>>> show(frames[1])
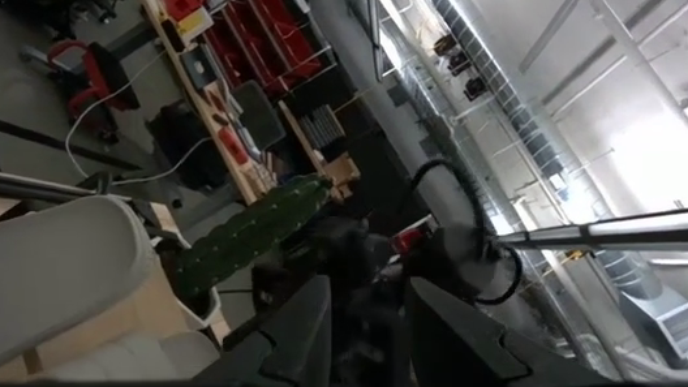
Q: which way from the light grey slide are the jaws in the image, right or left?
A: right
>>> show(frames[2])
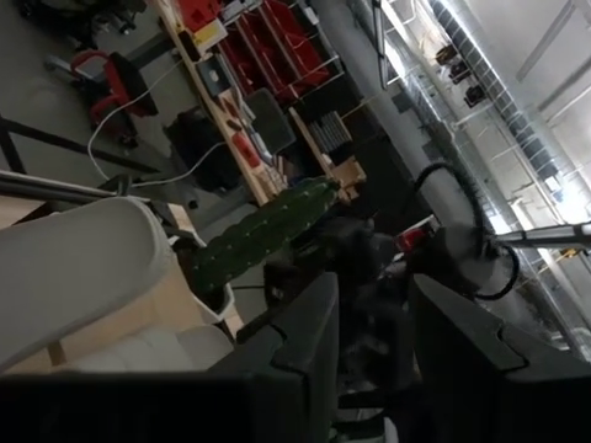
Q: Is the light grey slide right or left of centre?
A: left
